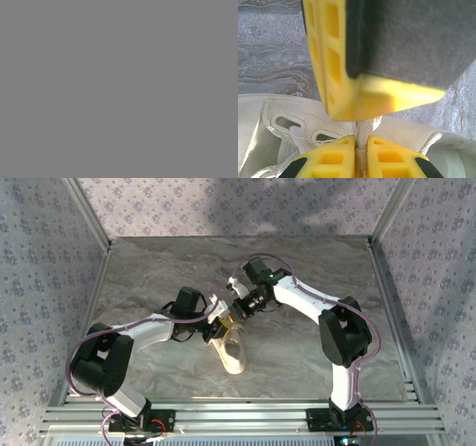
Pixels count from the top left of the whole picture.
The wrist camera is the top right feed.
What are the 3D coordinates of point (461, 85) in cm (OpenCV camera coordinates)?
(17.5, -0.6, 24.6)

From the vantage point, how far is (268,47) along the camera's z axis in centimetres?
17.6

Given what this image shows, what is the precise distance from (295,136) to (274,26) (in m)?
0.164

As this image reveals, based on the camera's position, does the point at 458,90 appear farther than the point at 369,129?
Yes

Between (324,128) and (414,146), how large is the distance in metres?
0.061

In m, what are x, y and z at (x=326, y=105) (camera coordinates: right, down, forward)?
(-0.013, 0.007, 0.060)

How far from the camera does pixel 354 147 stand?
0.244ft

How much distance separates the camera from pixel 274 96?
116 mm

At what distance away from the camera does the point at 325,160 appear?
0.071 m

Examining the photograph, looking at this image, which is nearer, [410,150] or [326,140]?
[410,150]

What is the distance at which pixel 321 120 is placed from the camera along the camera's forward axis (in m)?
0.106

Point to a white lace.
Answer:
[366, 128]

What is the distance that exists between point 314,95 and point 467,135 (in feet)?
0.720

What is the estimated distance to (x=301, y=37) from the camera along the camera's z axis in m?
0.195

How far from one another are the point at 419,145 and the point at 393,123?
2.4cm

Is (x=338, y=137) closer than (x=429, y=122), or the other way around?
(x=338, y=137)

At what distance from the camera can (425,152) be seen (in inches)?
3.66

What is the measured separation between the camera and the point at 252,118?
9.8 cm
